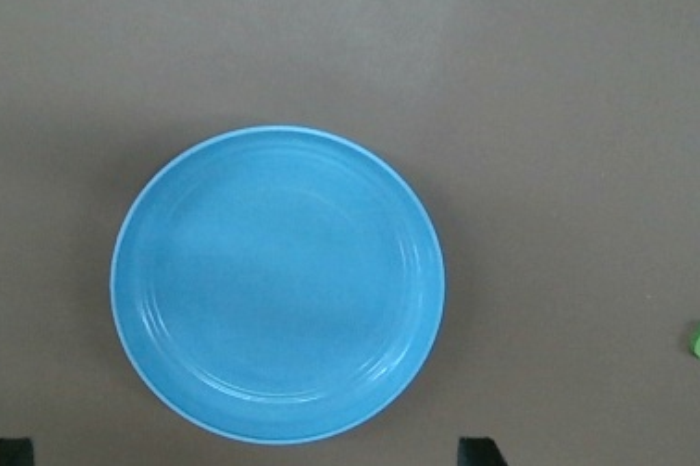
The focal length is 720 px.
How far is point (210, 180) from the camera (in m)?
0.427
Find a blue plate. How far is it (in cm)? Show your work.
Location: (276, 274)
Opposite edges: (112, 284), (443, 284)
Span in the image = 443 − 112 = 331 px
True span ≈ 19.6 cm
Depth = focal length × true span ÷ span in the image = 720 × 19.6 ÷ 331 = 42.6 cm
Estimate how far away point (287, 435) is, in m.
0.445
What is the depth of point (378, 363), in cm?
44.9
